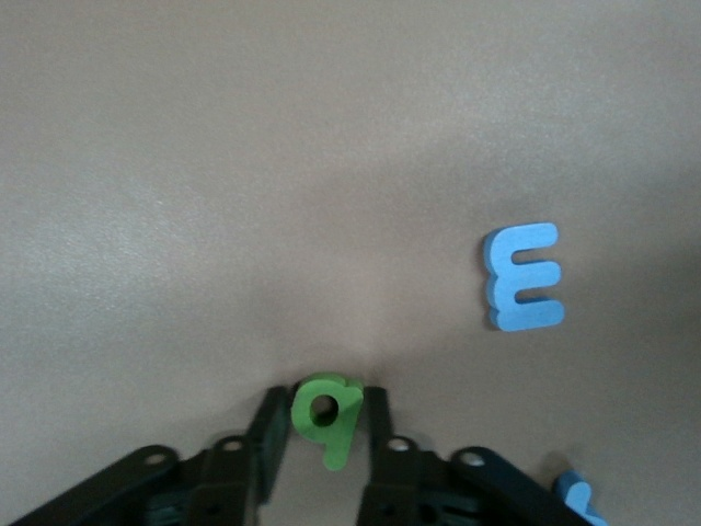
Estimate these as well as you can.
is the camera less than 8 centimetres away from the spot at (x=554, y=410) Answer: No.
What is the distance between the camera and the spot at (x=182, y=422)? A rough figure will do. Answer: About 15 centimetres.
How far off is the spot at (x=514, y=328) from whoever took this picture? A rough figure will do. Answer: About 15 centimetres.
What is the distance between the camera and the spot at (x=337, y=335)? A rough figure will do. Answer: About 15 centimetres.
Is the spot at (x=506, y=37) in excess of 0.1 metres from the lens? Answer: Yes.
